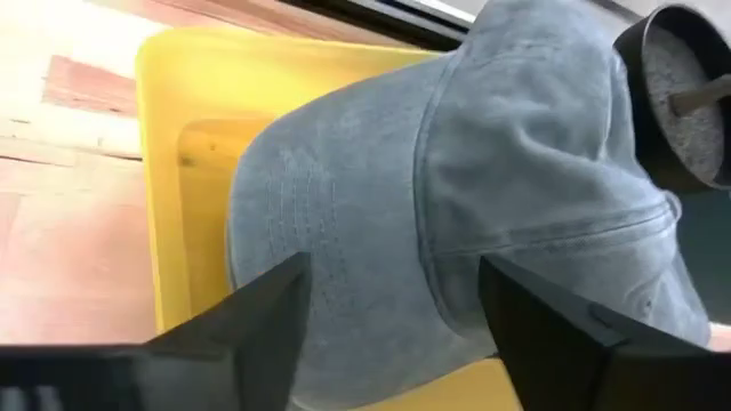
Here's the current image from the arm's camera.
Give the sideways, vertical and forward/back distances from the fingertips to the denim-like fabric at pixel <458, 160>.
A: right 18 millimetres / down 30 millimetres / forward 16 millimetres B: right 18 millimetres / up 30 millimetres / forward 16 millimetres
Answer: B
